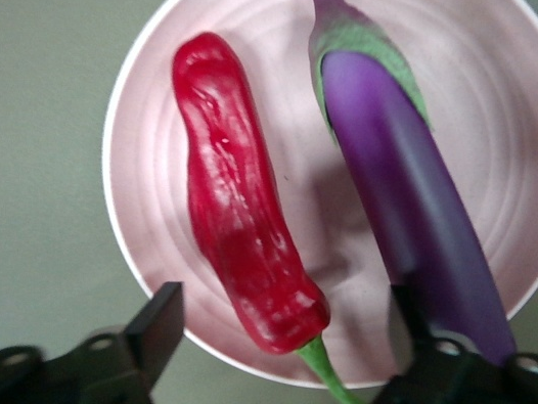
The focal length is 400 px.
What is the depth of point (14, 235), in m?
0.20
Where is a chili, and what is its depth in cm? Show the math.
Position in the image: (238, 210)
Edge pixels: (180, 48), (290, 351)
Apparent span = √((290 - 180)² + (351 - 48)²) = 322 px
Actual span ≈ 13.1 cm
Distance from the camera = focal length · actual span / apparent span = 400 · 13.1 / 322 = 16.3 cm
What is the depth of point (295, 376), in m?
0.18
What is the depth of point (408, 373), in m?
0.09
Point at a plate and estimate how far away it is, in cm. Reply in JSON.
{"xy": [492, 66], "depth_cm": 16.9}
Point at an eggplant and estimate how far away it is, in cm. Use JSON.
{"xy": [411, 189], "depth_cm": 13.4}
